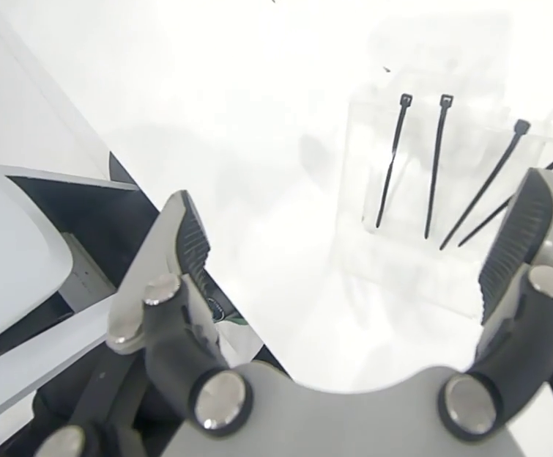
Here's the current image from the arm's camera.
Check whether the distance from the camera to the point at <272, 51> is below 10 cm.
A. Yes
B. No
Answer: B. No
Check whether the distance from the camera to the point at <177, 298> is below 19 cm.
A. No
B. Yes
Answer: B. Yes
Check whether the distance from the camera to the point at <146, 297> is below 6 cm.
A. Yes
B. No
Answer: B. No
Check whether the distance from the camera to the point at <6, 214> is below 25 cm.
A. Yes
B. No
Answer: B. No
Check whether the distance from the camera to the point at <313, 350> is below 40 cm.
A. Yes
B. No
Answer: A. Yes
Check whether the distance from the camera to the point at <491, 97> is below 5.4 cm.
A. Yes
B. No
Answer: B. No
